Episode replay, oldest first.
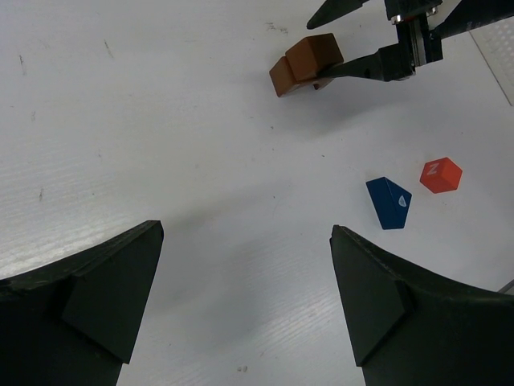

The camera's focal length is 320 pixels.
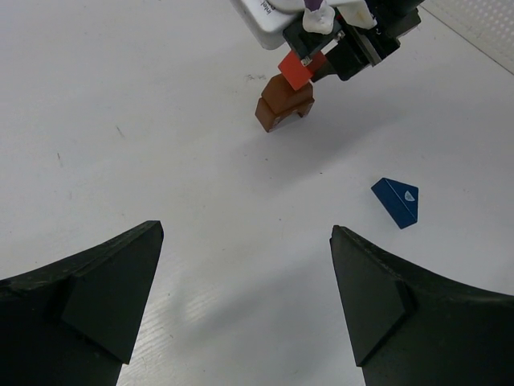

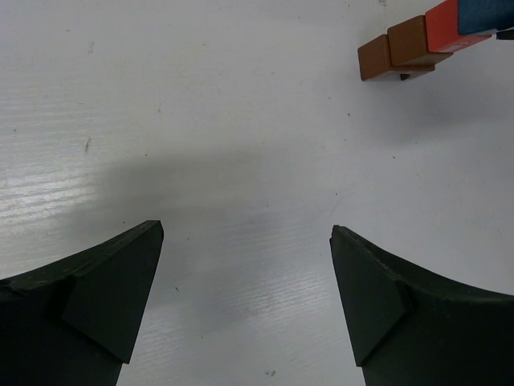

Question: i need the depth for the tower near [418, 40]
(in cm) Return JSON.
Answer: {"value_cm": 23.7}

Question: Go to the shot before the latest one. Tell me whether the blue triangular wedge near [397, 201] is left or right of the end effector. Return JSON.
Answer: {"value": "right"}

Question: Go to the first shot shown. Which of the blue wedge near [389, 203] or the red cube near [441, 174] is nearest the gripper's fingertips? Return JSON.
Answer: {"value": "blue wedge"}

